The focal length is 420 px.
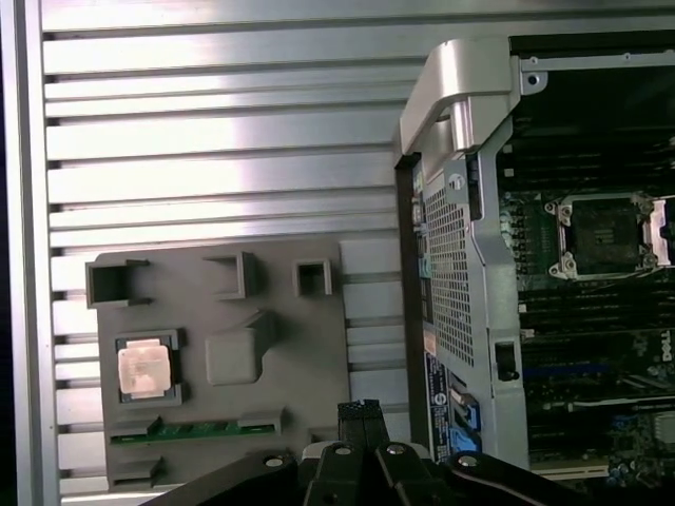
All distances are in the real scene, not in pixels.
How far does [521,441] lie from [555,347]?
180 millimetres

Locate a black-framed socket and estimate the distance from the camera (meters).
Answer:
[606,235], 0.363 meters

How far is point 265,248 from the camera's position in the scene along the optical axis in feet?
1.232

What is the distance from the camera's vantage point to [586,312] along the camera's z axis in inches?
14.24

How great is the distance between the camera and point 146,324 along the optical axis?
0.369 meters

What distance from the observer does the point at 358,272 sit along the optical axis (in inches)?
15.00

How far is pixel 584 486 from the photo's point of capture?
0.358 meters

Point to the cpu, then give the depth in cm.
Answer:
[142,369], 35.3 cm

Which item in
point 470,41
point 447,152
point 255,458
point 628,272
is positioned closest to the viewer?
point 255,458

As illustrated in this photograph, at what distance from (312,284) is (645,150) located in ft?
1.037

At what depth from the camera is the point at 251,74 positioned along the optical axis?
38.5 centimetres

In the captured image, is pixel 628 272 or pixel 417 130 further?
pixel 628 272

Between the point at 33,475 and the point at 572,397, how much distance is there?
45.5 centimetres

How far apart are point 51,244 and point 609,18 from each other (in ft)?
1.848

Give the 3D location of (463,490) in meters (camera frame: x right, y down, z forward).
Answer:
(0.032, 0.058, 0.102)

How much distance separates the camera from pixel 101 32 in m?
0.384

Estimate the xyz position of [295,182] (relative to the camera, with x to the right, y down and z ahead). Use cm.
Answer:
(-3.6, -6.8, 38.3)

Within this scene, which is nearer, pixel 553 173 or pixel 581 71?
pixel 581 71

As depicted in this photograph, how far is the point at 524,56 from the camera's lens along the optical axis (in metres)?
0.216
